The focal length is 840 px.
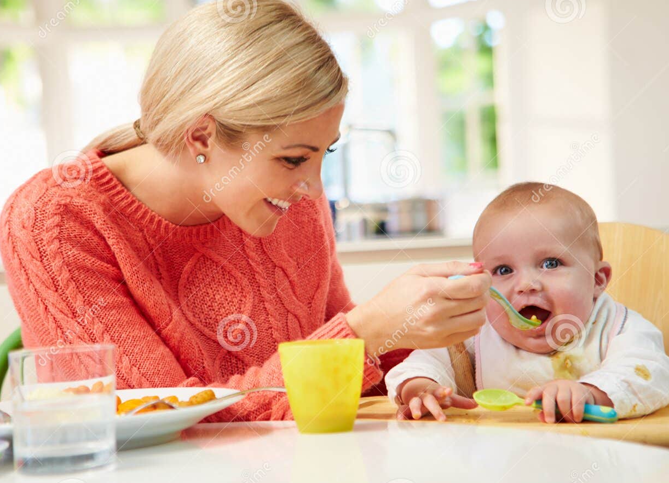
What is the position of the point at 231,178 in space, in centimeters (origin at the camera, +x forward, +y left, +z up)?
(141, 17, 11)

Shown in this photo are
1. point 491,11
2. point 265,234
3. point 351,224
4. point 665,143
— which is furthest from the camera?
point 491,11

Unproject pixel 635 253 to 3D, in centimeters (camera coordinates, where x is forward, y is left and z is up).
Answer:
(172, -62, -2)

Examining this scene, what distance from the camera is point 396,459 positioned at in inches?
30.5

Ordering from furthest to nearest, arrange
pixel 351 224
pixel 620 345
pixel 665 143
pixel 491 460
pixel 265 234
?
pixel 665 143, pixel 351 224, pixel 265 234, pixel 620 345, pixel 491 460

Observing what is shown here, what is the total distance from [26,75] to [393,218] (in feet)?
10.8

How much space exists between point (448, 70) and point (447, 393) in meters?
4.94

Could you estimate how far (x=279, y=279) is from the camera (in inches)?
63.0

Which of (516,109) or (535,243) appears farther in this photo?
(516,109)

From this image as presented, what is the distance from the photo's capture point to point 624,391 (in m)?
1.04

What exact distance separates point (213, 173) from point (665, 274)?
36.2 inches

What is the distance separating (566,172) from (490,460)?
4502mm

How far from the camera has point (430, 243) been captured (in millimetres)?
2266

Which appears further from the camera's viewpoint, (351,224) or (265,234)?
(351,224)

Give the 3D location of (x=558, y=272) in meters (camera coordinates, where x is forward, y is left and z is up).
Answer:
(1.33, -0.36, -0.05)

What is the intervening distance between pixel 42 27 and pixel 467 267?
16.7ft

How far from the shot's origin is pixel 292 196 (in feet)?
4.64

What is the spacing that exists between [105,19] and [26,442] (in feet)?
17.5

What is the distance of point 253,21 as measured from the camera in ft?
4.36

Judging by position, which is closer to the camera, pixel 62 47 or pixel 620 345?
pixel 620 345

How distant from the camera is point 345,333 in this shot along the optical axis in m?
1.15

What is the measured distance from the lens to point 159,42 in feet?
4.62

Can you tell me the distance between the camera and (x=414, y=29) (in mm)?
5732
